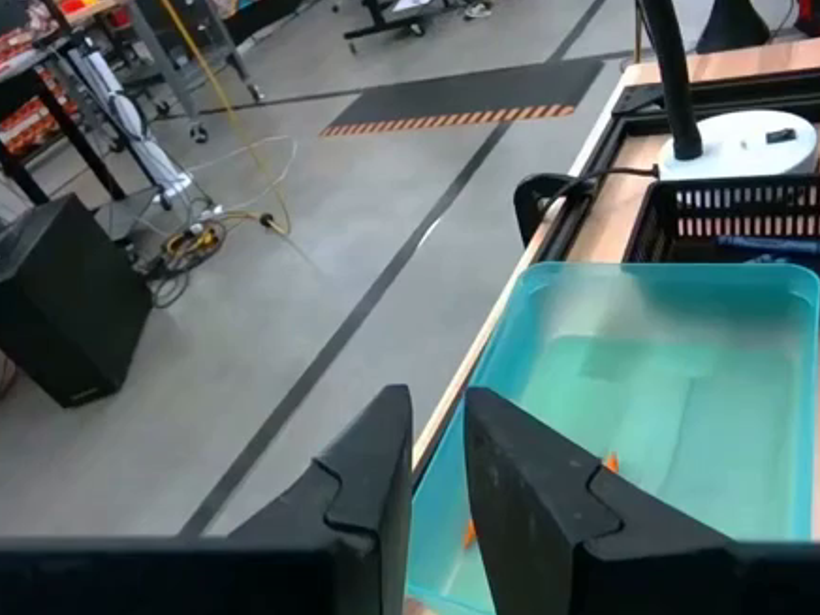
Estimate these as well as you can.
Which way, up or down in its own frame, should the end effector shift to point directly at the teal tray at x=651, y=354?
down
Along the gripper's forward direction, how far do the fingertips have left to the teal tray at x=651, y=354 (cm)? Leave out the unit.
30.3
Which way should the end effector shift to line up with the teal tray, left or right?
right
